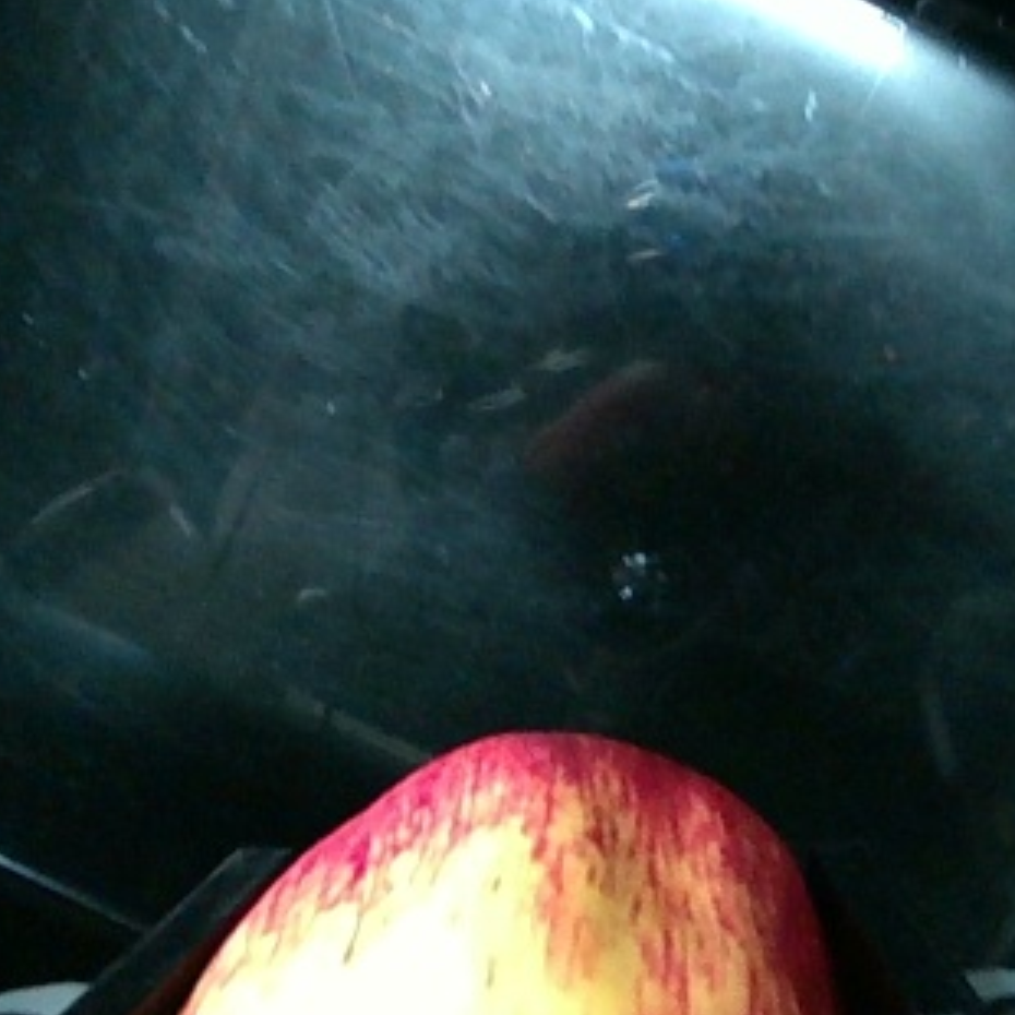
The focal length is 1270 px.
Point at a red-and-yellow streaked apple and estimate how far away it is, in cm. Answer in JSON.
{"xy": [515, 1000], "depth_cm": 9.5}
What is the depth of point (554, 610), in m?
0.23
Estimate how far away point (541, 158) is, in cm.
21.0
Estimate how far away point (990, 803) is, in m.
0.23
